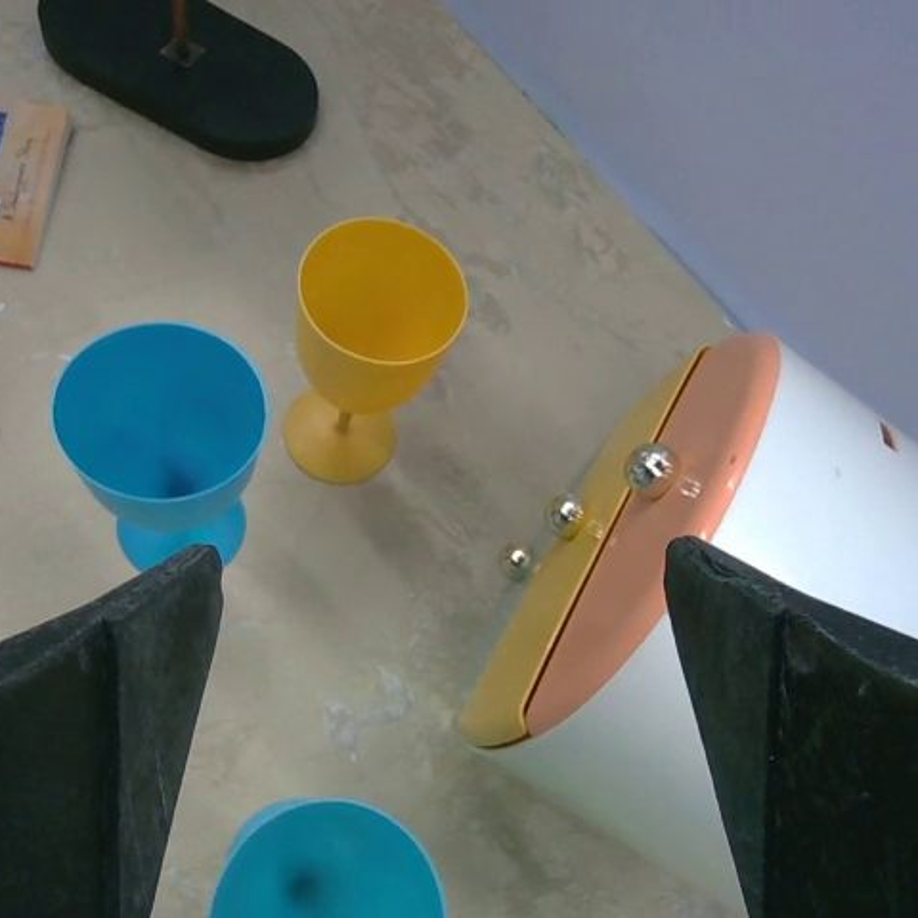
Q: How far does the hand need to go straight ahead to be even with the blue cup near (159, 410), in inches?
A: 6.8 in
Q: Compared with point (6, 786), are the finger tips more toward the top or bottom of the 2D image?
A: top
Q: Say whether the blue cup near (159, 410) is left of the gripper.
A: yes
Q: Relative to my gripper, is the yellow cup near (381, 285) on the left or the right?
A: left
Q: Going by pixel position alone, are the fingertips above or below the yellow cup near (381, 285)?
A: below
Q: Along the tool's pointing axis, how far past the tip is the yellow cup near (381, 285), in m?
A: 0.249 m
